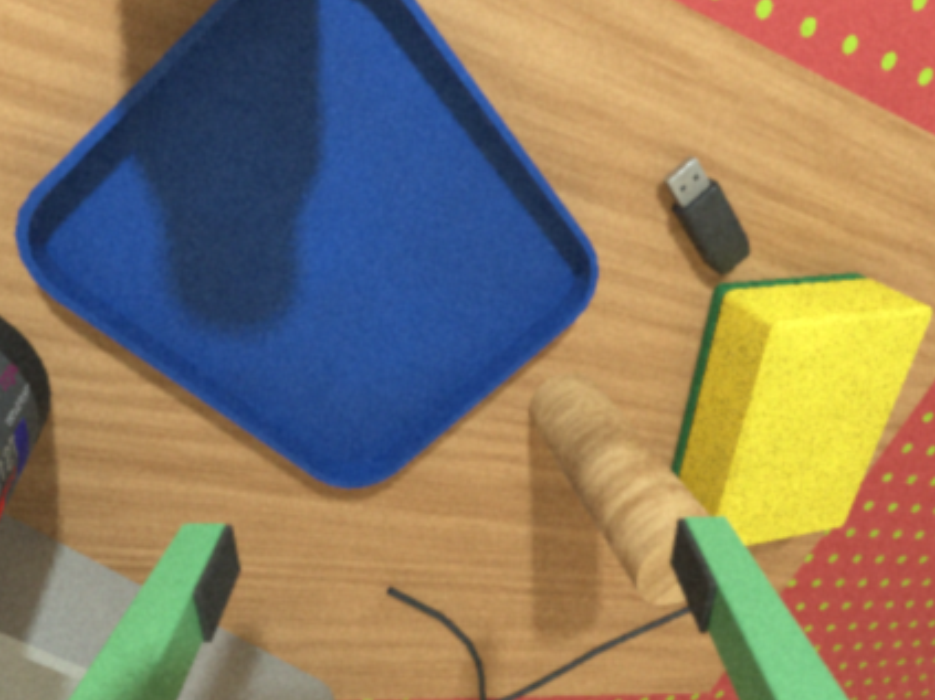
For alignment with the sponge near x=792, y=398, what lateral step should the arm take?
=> Should be 124 millimeters right.
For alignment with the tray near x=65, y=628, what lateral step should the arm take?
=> Should be 125 millimeters left.
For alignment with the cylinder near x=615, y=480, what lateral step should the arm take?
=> Should be 49 millimeters right.
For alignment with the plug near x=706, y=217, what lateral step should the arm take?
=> Should be 87 millimeters right.
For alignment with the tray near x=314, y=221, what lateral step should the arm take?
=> Should be 42 millimeters left.
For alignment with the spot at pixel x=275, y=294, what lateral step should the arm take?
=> Should be 56 millimeters left.
